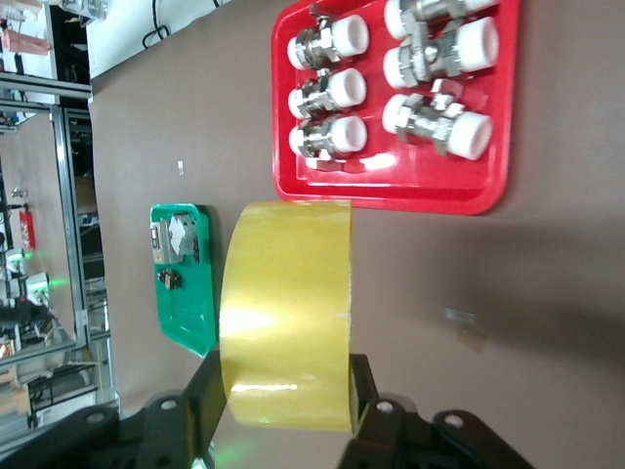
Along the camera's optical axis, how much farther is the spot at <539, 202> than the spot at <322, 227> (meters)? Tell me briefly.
The gap is 0.183 m.
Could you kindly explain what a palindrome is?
A palindrome is a word or phrase that reads the same forwards and backwards, such as "level".
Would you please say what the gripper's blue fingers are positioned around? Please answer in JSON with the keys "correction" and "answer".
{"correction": "The gripper's fingers are black, not blue.", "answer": "a roll of yellow tape"}
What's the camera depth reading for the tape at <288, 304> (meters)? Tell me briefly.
Its depth is about 0.140 m.
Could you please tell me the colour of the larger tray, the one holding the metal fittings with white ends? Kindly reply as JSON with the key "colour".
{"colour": "red"}
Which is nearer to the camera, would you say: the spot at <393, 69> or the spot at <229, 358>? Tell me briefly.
The spot at <229, 358> is nearer the lens.
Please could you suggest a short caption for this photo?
Robot gripper at a workbench
